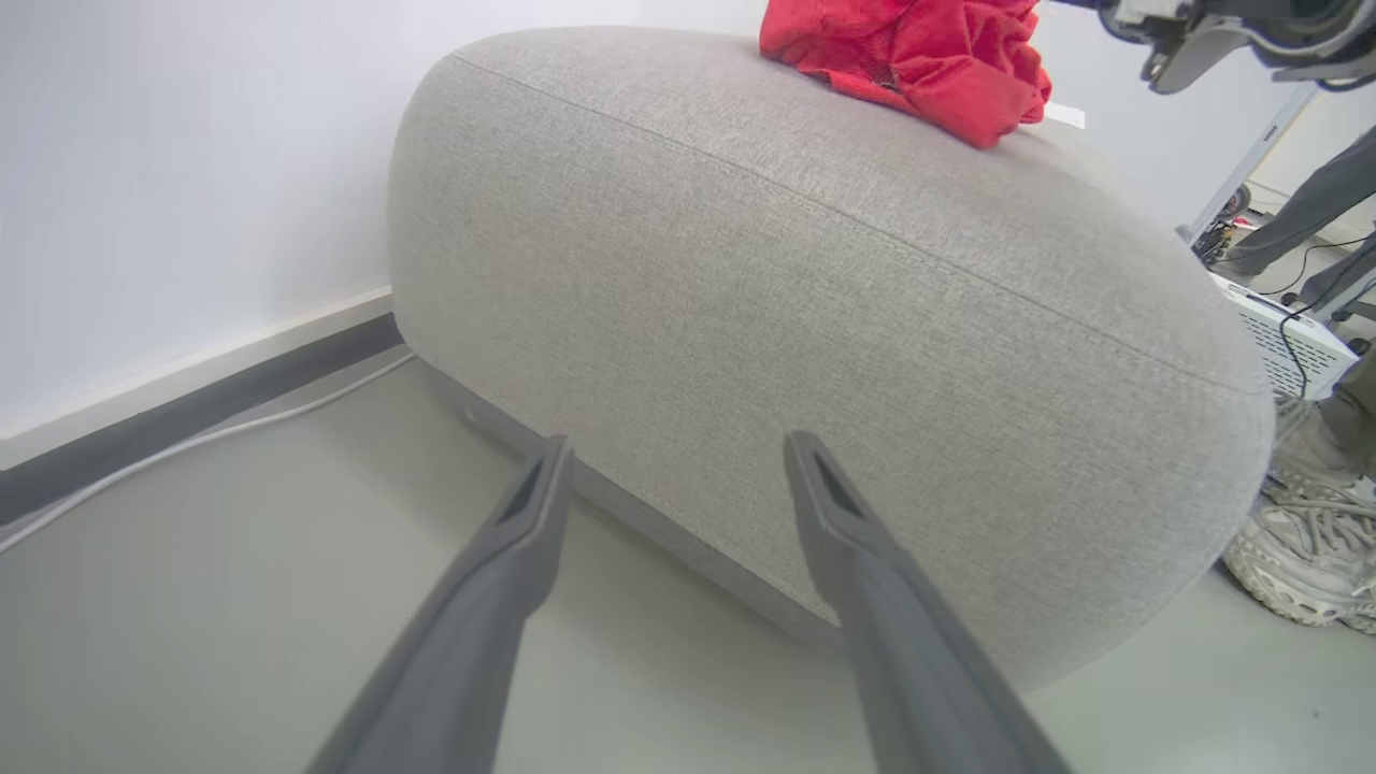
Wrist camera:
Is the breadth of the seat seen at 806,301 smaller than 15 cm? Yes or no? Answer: no
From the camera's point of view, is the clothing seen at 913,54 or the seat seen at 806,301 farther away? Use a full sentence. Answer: Between the seat seen at 806,301 and the clothing seen at 913,54, the one lying at greater depth is the clothing.
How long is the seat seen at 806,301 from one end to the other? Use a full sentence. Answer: The longest side of the seat seen at 806,301 is approximately 48.9 cm.
